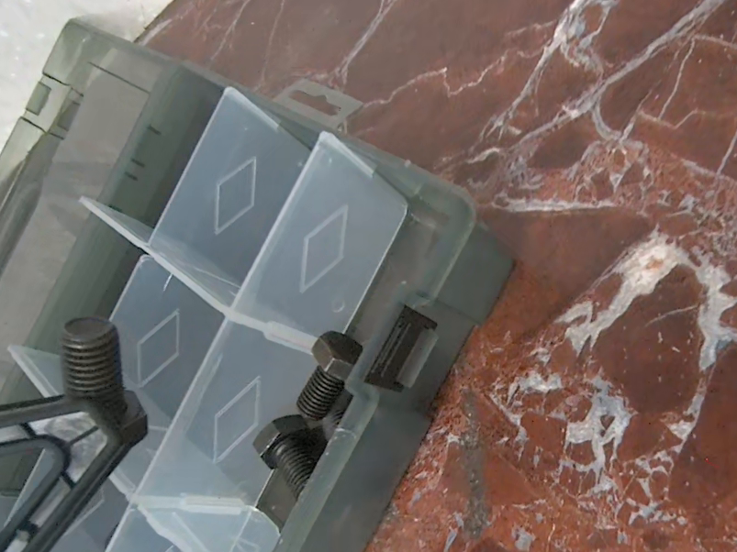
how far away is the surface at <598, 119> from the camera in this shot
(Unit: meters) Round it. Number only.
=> 0.24
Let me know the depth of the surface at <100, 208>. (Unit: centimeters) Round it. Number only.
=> 33
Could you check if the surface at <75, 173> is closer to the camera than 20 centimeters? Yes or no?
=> No
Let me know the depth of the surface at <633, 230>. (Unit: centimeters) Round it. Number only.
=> 22
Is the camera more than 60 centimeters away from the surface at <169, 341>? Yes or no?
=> No
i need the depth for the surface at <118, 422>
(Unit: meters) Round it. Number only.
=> 0.19
